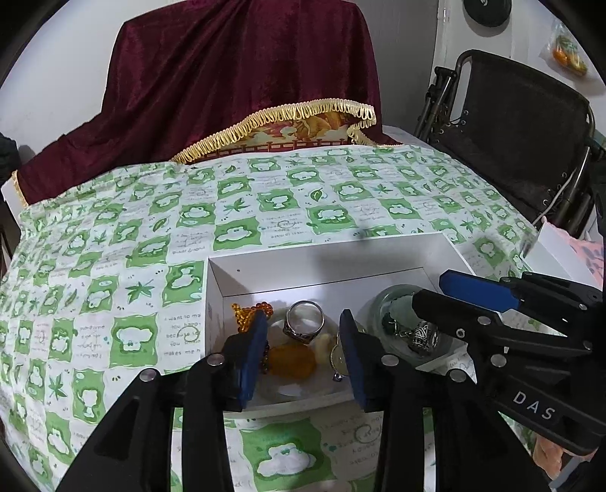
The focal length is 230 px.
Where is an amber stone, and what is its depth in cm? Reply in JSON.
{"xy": [293, 361], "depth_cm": 13.1}
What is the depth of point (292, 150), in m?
0.369
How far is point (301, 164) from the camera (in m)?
0.325
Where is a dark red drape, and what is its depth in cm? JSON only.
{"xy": [186, 93], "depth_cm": 24.7}
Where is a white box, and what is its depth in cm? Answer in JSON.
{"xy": [337, 275], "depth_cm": 17.8}
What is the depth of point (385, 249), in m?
0.168
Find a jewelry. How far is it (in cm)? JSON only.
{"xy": [302, 337], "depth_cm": 13.8}
